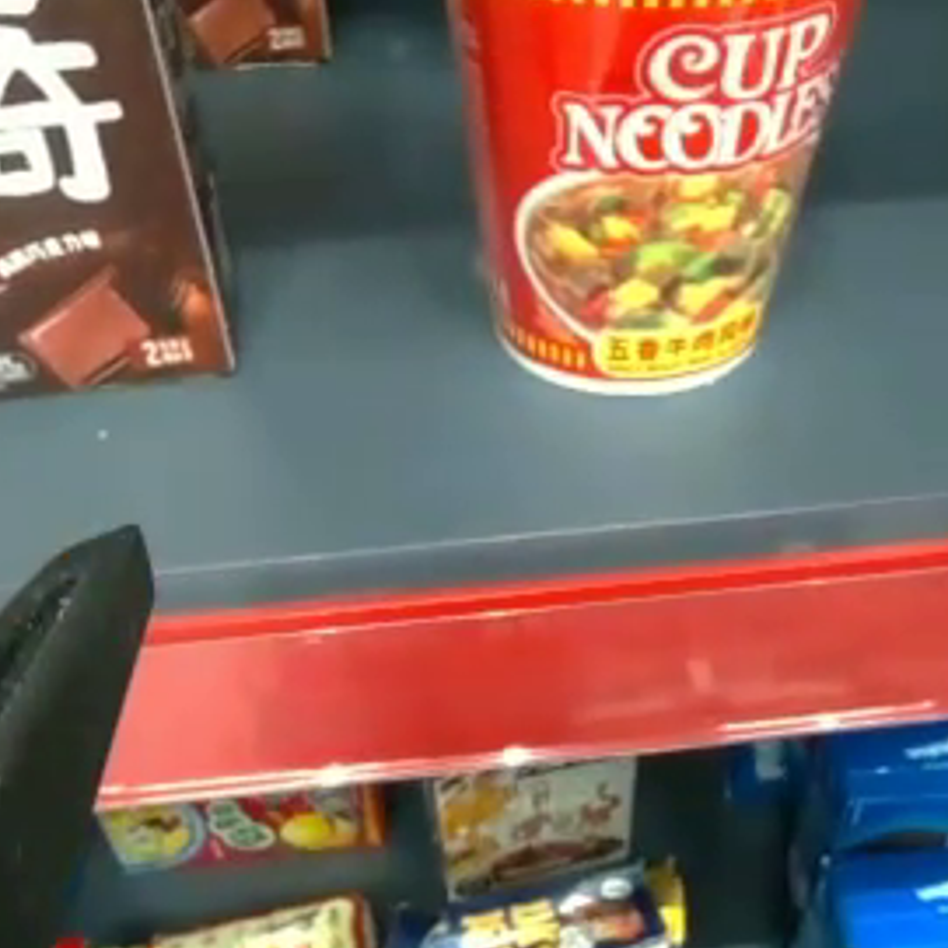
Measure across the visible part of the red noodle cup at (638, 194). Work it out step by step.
Actual size ≈ 6.5 cm
Edges: (477, 194), (799, 194)
Size in pixels = 799 − 477 = 322 px
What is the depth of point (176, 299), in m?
0.255
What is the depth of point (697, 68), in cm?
19.9
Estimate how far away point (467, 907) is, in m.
0.460
